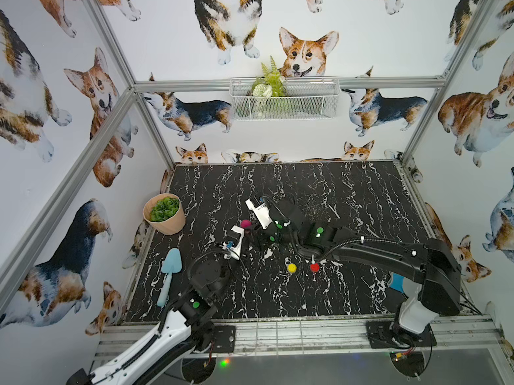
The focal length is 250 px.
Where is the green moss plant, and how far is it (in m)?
(165, 207), 0.927 m
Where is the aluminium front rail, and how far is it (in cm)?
(349, 340), 75.6 cm
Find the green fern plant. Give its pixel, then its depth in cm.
(271, 84), 84.0 cm
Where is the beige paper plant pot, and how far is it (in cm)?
(169, 226), 90.5 cm
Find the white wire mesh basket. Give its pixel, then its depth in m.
(317, 97), 0.863 m
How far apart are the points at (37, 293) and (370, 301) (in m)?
0.907
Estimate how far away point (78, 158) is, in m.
0.679
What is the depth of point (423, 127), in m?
1.099
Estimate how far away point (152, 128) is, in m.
1.065
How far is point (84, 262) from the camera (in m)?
0.695
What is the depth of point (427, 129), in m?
1.102
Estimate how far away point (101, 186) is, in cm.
77.1
